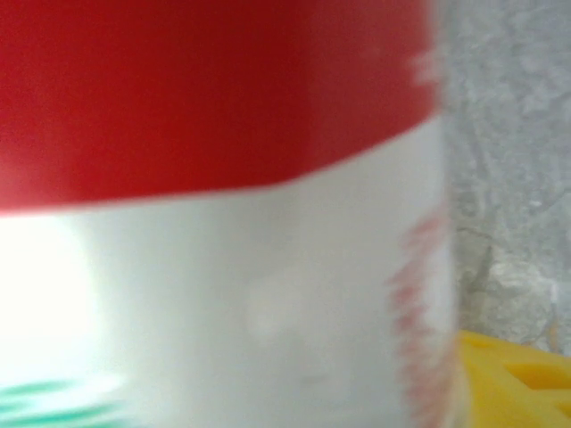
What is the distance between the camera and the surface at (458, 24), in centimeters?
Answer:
6.7 cm
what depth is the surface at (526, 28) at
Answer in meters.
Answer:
0.066 m
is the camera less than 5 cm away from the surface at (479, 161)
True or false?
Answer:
false
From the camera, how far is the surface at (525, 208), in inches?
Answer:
3.1 in
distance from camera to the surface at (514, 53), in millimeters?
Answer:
67 mm
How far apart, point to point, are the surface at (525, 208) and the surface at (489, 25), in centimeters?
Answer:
4.0 cm
